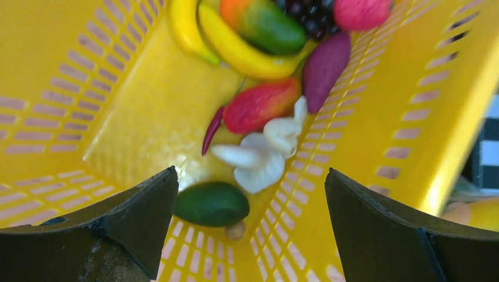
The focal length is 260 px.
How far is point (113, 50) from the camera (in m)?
0.29
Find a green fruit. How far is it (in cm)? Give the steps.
Location: (212, 204)
Endpoints: (211, 182), (211, 226)
Size in the image = 226 − 182 = 44 px
Physical size ≈ 5.2 cm
Distance = focal length × physical size / size in the image = 260 × 5.2 / 44 = 30.7 cm
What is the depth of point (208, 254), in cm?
29.1
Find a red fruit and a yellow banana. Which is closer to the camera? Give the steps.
Red fruit: pixel (361, 14), depth ≈ 30.0 cm
Yellow banana: pixel (260, 66), depth ≈ 33.5 cm
Comparison: 30.0 < 33.5
Closer to the camera: red fruit
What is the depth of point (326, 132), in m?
0.30
